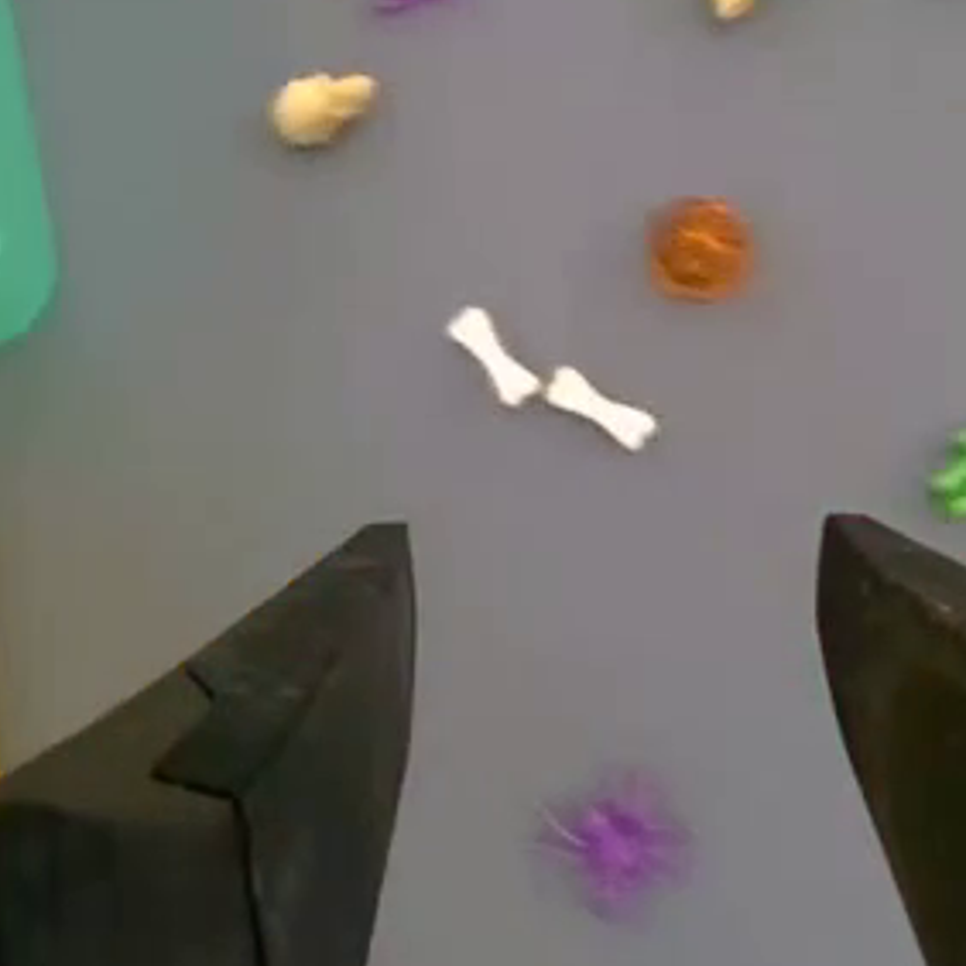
Query: What is the distance between the camera and the purple spider at 618,834?
1: 242 millimeters 2: 111 millimeters
Result: 1
Query: width of the purple spider at 618,834?
1: 5 millimeters 2: 25 millimeters 3: 8 millimeters 4: 14 millimeters
Result: 2
